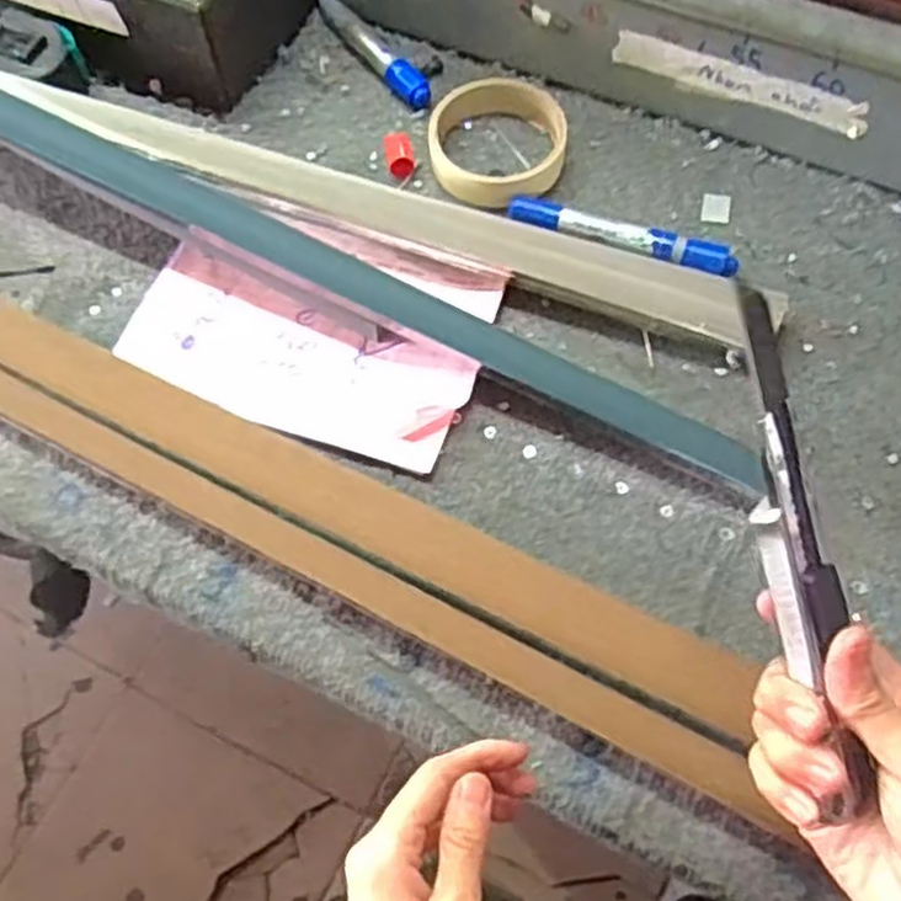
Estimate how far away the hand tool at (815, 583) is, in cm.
31.8
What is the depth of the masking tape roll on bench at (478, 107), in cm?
56.7
